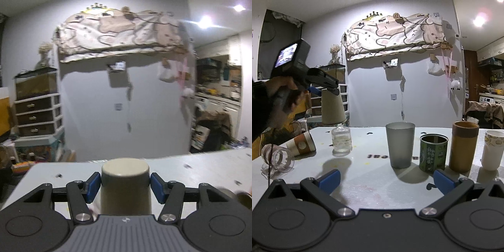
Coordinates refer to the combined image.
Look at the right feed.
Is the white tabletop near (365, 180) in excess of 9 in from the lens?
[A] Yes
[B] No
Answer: [A] Yes
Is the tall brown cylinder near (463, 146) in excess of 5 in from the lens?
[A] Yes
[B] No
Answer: [A] Yes
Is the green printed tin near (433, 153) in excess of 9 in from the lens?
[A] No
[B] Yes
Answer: [B] Yes
